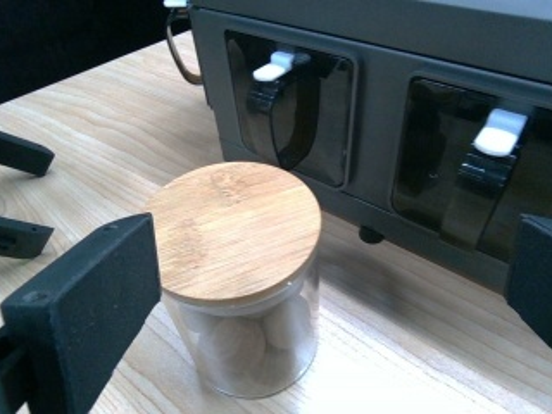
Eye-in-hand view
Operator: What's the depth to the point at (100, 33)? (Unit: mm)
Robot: 1045 mm
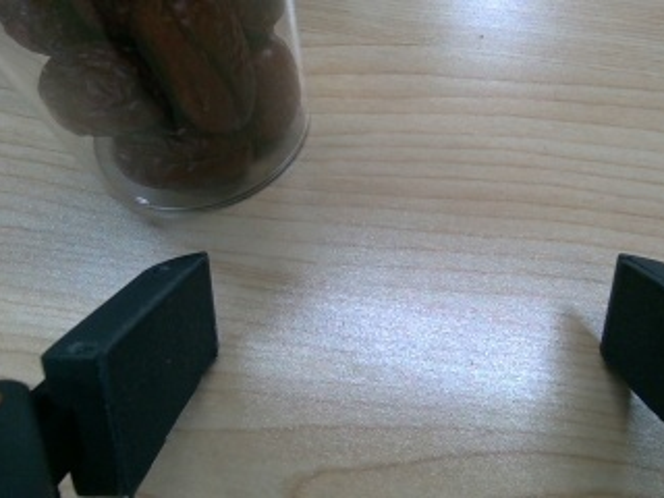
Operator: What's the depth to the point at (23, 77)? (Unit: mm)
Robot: 94 mm
